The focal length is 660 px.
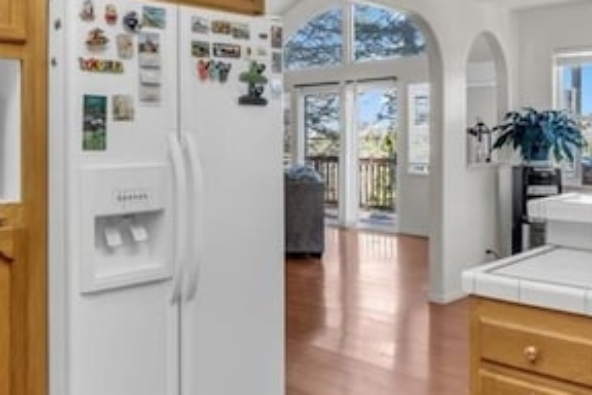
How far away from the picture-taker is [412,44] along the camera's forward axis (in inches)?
327

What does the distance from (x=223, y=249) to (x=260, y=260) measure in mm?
197

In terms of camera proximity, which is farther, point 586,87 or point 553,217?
point 586,87

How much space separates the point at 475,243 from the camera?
580cm

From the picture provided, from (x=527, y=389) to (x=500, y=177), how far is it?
4.64 m

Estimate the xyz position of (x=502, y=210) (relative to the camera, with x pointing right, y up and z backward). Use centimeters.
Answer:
(186, -10, -634)

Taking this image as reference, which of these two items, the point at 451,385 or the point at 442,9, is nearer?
the point at 451,385

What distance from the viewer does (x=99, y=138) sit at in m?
1.97

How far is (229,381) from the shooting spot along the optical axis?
2431 millimetres

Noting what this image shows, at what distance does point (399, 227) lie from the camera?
8701 millimetres

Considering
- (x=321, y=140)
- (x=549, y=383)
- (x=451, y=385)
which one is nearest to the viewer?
(x=549, y=383)

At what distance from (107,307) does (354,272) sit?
4.51 metres

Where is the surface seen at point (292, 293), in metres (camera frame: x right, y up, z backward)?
(-0.04, -0.77, -5.54)

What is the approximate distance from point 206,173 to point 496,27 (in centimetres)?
469

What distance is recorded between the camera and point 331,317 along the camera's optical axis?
191 inches

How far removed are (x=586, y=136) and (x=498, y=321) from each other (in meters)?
5.33

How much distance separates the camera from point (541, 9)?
6.59m

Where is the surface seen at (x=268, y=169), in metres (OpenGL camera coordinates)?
(-0.11, 0.11, -2.51)

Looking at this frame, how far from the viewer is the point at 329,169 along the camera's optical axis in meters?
9.34

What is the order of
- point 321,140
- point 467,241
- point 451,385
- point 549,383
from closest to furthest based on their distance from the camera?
point 549,383, point 451,385, point 467,241, point 321,140

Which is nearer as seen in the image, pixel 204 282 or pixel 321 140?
pixel 204 282

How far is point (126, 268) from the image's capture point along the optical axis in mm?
2087

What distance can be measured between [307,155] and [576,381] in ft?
25.7
